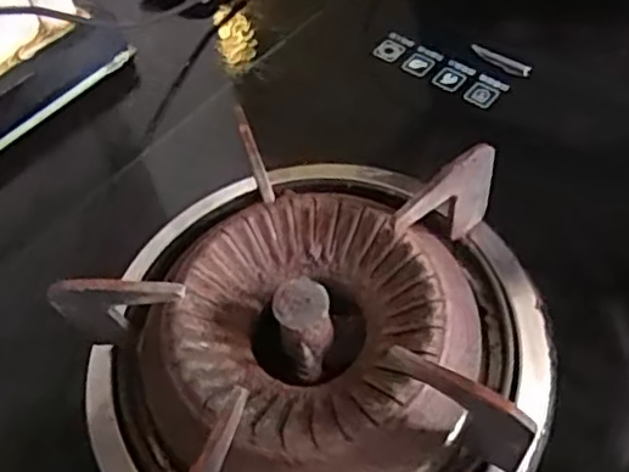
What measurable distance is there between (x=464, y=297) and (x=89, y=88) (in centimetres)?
30.6

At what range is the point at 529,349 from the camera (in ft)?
1.123

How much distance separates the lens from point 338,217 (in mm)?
360

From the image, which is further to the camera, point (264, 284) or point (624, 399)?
point (624, 399)

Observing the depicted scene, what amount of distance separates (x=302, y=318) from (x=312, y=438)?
0.051 meters

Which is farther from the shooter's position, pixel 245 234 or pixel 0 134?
pixel 0 134

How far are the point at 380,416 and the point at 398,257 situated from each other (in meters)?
0.077

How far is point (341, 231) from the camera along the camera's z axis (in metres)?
0.359

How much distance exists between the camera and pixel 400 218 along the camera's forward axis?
0.329m

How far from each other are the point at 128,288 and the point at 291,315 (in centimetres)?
7.2

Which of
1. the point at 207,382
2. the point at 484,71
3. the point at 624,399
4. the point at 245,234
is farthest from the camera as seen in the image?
the point at 624,399

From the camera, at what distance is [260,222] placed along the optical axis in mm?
362

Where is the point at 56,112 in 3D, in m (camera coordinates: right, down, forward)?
(-0.179, -0.086, 0.492)

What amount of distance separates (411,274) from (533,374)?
0.069 meters

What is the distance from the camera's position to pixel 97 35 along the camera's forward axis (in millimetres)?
494

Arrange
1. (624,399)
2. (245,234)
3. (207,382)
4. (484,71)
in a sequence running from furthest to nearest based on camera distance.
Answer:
(624,399), (484,71), (245,234), (207,382)

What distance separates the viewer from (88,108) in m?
0.506

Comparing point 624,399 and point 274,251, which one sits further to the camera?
point 624,399

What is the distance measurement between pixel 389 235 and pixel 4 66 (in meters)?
0.291

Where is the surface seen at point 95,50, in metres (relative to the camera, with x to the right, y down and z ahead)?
(-0.154, -0.130, 0.495)

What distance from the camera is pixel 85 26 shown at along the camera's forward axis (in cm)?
48.8

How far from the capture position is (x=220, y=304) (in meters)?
0.351

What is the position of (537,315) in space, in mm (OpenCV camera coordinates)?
(103, 36, 351)
